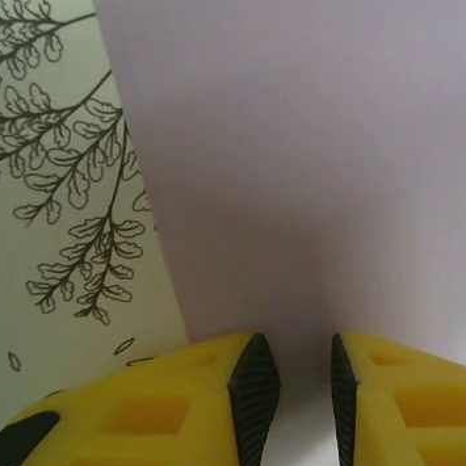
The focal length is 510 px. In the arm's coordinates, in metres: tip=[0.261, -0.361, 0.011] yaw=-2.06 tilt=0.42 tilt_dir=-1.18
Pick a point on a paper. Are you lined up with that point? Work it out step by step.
Paper: pixel (15, 284)
Going straight down, the gripper lands at: (294, 354)
Error right in the picture ≈ -0.045 m
Error up in the picture ≈ 0.019 m
Picture right, in the arm's axes = (cos(yaw), sin(yaw)) = (cos(-2.06), sin(-2.06)) = (-0.470, -0.883)
Picture up, in the arm's axes = (-sin(yaw), cos(yaw)) = (0.883, -0.470)
Move = error right × picture right + error up × picture up = -0.045 × (-0.470, -0.883) + 0.019 × (0.883, -0.470) = (0.038, 0.031) m
Goal = tip + move = (0.261, -0.361) + (0.038, 0.031) = (0.299, -0.330) m
Distance to move = √(0.038² + 0.031²) = 0.049 m
Lined up (within 0.02 m)? 0.049 ≥ 0.02, so no
